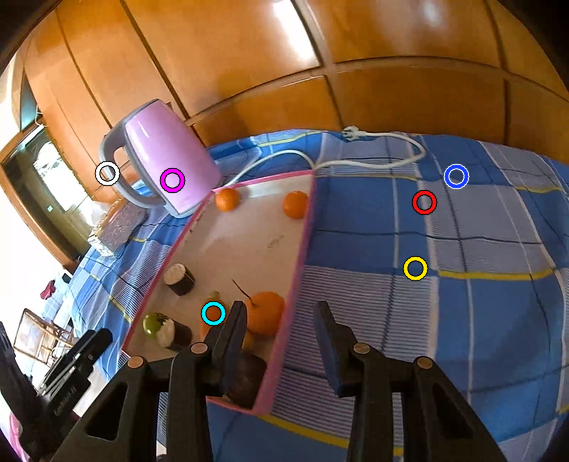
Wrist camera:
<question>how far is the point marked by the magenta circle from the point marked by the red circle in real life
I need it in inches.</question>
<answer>~16.2 in</answer>
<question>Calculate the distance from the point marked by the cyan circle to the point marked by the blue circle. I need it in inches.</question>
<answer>~14.1 in</answer>
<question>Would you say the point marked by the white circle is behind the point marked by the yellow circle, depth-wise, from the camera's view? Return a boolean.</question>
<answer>true</answer>
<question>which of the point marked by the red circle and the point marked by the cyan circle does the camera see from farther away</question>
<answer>the point marked by the red circle</answer>
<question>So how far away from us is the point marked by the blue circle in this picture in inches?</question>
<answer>~8.9 in</answer>
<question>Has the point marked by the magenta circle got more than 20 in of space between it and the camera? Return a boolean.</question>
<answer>false</answer>
